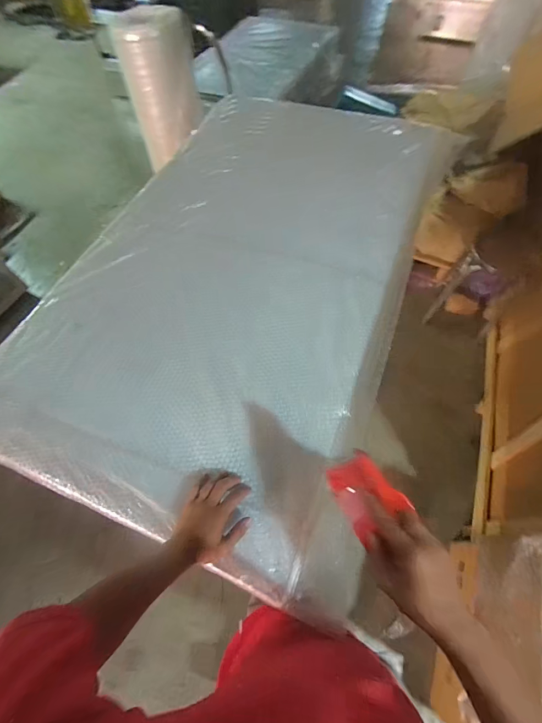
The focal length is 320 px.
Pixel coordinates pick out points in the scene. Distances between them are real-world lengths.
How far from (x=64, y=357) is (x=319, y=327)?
0.609 m

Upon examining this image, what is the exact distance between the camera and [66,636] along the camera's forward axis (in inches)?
10.47

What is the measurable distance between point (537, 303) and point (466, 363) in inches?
16.08

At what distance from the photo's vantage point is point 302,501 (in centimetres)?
56.1

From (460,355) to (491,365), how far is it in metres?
0.155

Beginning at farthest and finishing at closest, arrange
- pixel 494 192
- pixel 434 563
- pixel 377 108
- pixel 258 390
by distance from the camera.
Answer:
pixel 377 108
pixel 494 192
pixel 258 390
pixel 434 563

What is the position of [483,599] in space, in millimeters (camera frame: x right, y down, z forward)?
(623, 709, 935)

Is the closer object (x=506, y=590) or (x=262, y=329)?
(x=262, y=329)

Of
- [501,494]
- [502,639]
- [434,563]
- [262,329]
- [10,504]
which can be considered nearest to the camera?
[434,563]

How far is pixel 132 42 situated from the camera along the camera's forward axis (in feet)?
4.772

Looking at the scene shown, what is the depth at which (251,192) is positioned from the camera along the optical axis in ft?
3.727

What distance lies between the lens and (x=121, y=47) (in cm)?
147.6

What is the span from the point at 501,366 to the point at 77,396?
1.747 m

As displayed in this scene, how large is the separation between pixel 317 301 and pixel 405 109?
2040mm

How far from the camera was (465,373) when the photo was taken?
1750mm

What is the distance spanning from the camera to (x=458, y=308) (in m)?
1.777

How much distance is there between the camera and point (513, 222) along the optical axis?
177.9 centimetres

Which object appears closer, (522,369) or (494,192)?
(522,369)

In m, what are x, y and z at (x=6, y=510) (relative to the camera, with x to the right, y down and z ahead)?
(-0.959, 0.544, 1.043)

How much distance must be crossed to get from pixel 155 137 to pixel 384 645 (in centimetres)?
259.2

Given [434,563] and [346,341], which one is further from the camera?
[346,341]

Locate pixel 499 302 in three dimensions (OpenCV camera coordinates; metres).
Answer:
(1.203, -0.300, 1.798)

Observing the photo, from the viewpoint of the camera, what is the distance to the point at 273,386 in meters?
0.680
